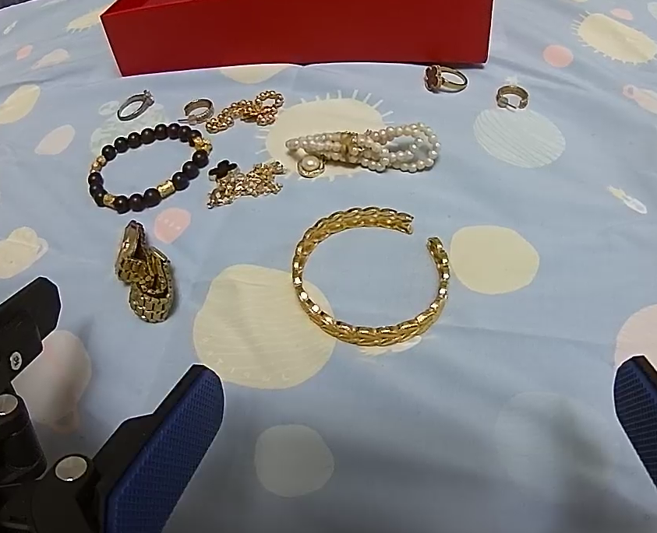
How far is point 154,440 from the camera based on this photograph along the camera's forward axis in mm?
86

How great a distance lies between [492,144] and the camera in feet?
0.704

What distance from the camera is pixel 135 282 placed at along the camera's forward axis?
0.179 m

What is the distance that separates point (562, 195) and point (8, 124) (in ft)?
1.169

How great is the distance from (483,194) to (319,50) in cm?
13.2

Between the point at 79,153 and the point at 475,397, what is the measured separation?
0.792 ft

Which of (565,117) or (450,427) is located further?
(565,117)

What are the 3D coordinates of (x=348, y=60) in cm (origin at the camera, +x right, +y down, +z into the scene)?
(0.9, -11.8, 25.9)

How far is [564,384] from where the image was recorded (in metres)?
0.143

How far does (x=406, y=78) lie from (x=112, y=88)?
19.4 cm

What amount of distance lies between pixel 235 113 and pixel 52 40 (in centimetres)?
26.4

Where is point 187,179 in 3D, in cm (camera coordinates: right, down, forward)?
(-6.8, -4.0, 22.0)

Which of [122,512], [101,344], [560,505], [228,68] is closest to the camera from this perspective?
[122,512]

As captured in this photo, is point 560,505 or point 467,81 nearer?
point 560,505

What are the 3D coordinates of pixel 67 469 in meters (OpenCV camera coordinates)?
(-0.050, 0.038, 0.074)

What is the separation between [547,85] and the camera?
0.238 metres

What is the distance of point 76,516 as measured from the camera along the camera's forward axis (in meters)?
0.062

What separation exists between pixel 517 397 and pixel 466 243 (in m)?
0.066

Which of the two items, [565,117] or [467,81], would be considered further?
[467,81]

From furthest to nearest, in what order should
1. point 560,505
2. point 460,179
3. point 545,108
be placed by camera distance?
point 545,108
point 460,179
point 560,505

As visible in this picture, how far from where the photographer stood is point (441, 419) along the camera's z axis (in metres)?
0.143

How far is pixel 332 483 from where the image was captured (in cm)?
13.6

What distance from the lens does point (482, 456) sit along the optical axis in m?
0.134
